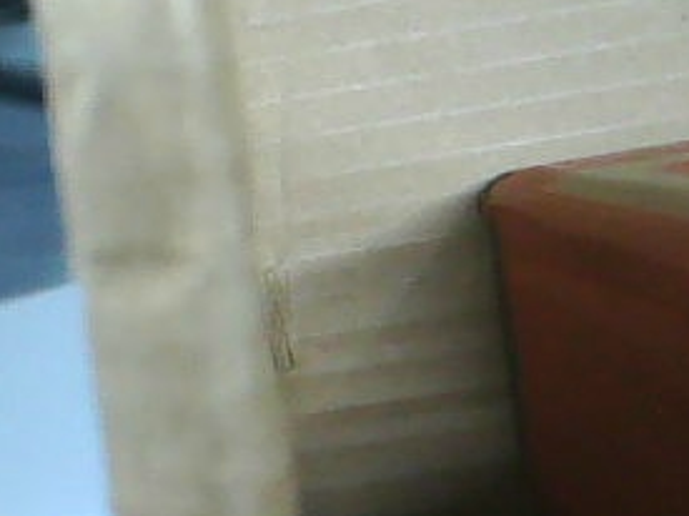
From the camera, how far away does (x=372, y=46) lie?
23.3cm

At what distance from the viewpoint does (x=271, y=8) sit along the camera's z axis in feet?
0.765

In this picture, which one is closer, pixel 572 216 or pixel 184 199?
pixel 184 199

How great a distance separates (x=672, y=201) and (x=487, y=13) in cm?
10.8

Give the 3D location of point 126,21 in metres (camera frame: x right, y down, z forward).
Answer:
(-0.013, -0.014, 0.071)

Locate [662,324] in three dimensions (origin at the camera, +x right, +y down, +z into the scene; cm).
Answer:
(3.3, 0.7, 13.4)

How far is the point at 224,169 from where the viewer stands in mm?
74

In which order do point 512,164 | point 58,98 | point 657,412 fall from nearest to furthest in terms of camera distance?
1. point 58,98
2. point 657,412
3. point 512,164

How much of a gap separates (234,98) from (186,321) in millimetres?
14

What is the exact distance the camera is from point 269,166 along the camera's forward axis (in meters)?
0.235

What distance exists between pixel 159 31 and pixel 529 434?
157mm

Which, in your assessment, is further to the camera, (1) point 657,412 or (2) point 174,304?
(1) point 657,412

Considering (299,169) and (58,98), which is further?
(299,169)

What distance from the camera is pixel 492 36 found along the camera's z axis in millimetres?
237

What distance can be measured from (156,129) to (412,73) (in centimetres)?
16.4

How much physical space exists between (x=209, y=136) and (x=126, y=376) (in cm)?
1.6

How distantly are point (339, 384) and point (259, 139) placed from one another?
0.050 metres

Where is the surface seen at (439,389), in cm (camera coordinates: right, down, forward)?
(1.8, 2.5, 23.5)

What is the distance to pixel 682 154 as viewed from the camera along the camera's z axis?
0.215m

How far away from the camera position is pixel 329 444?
0.242 meters

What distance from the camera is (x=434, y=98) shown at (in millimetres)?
233

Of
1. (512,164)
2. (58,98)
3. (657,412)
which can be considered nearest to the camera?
(58,98)

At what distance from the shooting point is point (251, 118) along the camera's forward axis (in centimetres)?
23.7
